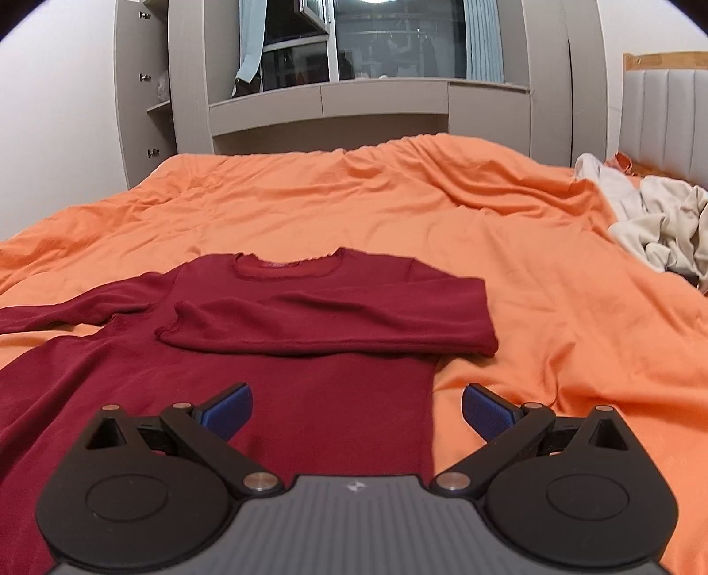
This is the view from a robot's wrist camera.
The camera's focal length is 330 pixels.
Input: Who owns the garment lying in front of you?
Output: Can't tell from the photo.
Input: How much is the distance from the red shirt at [283, 367] to point [519, 196] in cm? No need to be exact. Answer in JSON.
Output: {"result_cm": 69}
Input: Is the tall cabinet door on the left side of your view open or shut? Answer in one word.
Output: Open
Input: From where this photo was taken, how far away is the red shirt at [283, 367] in cm? No need to be exact. Answer in JSON.
Output: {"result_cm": 27}
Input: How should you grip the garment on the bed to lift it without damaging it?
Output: Pinch the fabric gently and lift slowly.
